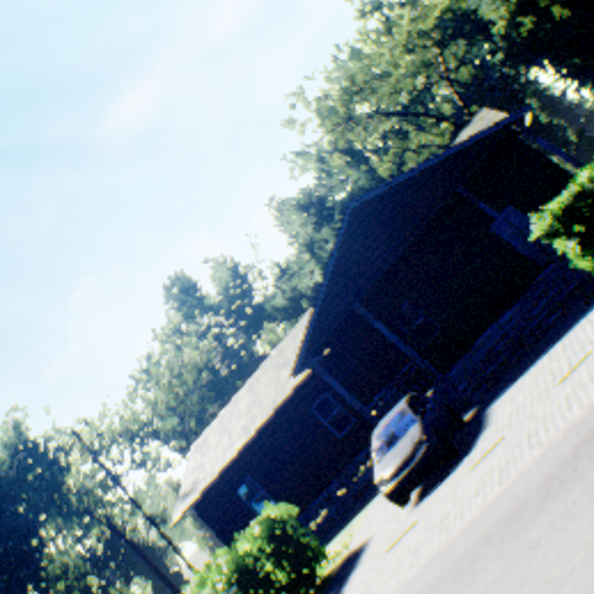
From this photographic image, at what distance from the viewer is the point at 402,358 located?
30591mm

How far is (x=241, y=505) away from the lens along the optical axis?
3290 centimetres

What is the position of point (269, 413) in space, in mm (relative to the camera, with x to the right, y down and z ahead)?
(-1394, 4527, 30808)

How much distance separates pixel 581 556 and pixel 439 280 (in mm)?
22030

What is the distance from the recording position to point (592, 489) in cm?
950

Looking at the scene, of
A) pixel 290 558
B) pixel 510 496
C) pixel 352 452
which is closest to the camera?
pixel 510 496

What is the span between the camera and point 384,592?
14.0m

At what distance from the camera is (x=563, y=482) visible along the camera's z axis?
10.6m

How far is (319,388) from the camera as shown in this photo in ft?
103

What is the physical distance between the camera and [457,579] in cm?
1112

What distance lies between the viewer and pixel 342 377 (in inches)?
1231

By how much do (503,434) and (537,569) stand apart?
7841mm

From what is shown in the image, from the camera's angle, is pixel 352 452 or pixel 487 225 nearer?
pixel 487 225

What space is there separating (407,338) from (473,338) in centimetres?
236

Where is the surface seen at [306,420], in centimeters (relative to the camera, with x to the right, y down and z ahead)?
(3, 487, 3182)

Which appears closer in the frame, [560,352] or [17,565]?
[560,352]

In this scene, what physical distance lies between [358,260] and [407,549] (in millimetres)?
12014

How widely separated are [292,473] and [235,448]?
2523 mm

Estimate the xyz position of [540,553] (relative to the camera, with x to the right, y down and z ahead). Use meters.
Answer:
(2.47, 2.70, 9.28)

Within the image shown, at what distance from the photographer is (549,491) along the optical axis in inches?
424

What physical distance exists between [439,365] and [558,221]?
15.4 m

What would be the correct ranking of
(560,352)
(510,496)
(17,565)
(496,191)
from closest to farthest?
(510,496) < (560,352) < (496,191) < (17,565)

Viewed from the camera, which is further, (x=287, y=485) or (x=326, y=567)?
(x=287, y=485)
